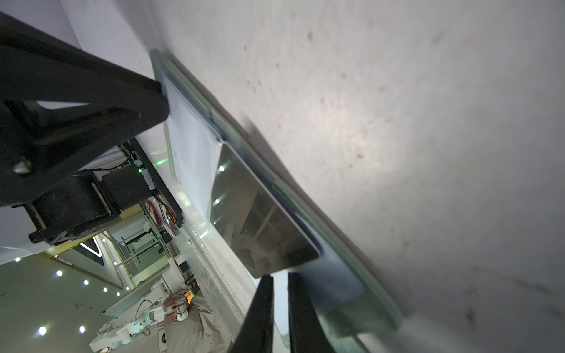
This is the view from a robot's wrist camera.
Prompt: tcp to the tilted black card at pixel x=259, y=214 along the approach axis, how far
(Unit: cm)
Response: 1.3

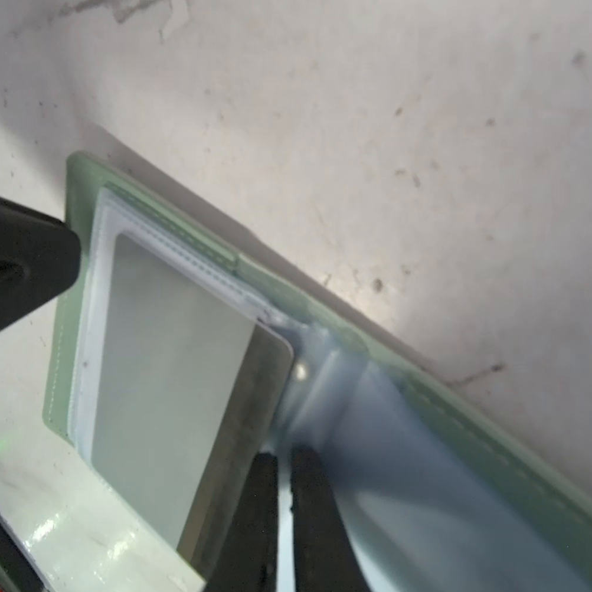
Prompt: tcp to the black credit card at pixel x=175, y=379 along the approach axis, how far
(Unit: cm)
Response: 2.5

